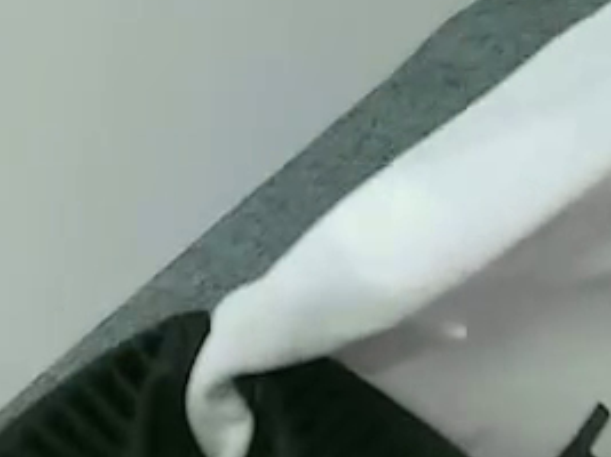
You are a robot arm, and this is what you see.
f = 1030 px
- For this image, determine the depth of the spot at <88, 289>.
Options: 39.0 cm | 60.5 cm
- 60.5 cm
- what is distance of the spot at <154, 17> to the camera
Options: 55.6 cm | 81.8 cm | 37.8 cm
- 55.6 cm
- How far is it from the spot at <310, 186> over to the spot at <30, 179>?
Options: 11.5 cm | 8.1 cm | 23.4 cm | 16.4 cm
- 16.4 cm
